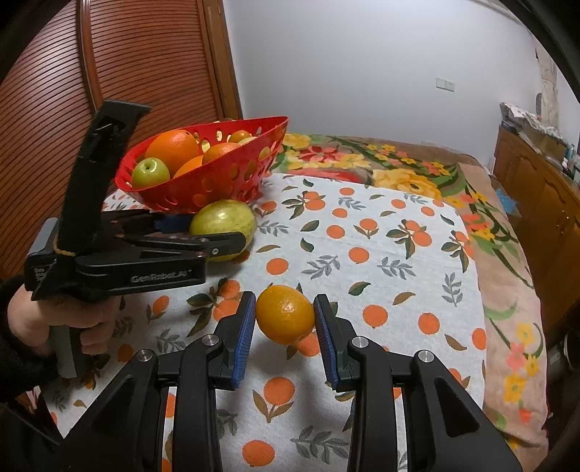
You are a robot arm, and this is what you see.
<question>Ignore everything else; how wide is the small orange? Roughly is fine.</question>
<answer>Side to side, the width of the small orange is about 4 centimeters.</answer>
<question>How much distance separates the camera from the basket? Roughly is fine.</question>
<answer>From the viewpoint of this photo, the basket is 20 centimeters away.</answer>
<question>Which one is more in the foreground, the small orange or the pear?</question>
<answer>The small orange and the pear differ in depth, and the closer of them is the small orange.</answer>
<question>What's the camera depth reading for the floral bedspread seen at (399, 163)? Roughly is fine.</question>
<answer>The floral bedspread appears at a camera distance of 95 centimeters.</answer>
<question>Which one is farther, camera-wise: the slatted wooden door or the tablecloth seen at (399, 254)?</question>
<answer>Of the slatted wooden door and the tablecloth, the more remote from the camera is the slatted wooden door.</answer>
